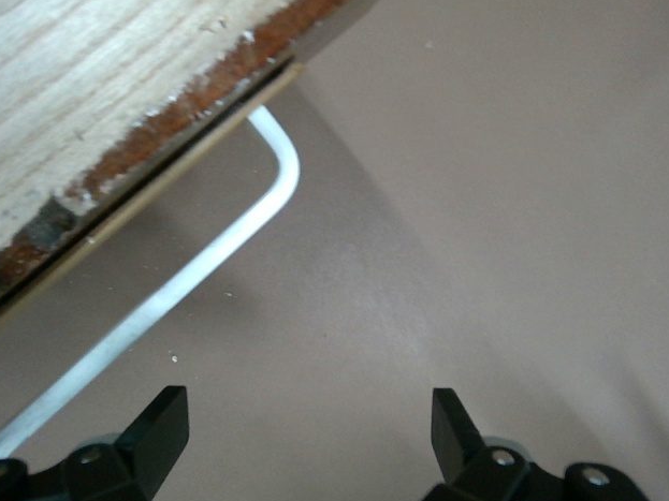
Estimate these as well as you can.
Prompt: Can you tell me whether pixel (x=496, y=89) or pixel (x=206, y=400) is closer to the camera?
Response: pixel (x=206, y=400)

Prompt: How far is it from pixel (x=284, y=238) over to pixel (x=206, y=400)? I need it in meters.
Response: 0.123 metres

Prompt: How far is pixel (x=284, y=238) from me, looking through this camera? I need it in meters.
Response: 0.293 metres

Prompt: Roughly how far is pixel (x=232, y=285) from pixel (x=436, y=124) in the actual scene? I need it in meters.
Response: 0.196 metres

